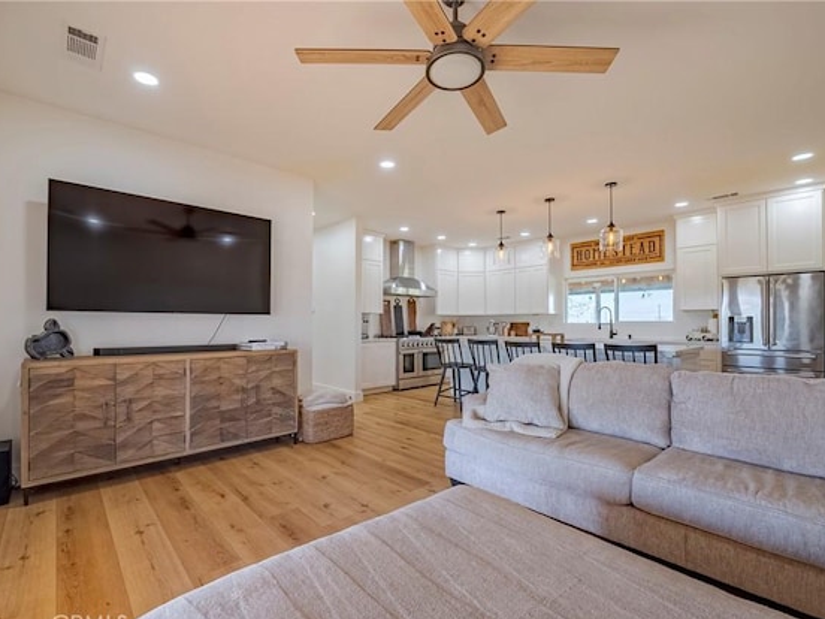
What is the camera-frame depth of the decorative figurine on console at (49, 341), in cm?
271.2
